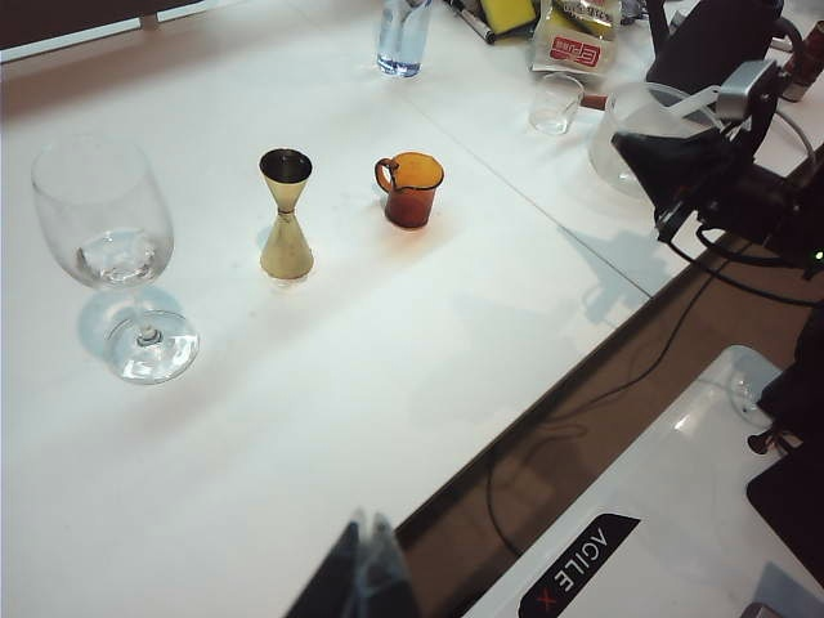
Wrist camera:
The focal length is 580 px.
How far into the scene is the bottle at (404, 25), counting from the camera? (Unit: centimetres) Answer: Roughly 75.7 centimetres.
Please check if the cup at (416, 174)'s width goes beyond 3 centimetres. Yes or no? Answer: yes
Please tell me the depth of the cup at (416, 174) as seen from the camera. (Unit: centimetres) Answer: It's roughly 63.3 centimetres from the lens.
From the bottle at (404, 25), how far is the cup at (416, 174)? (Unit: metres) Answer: Best guess: 0.253 metres.
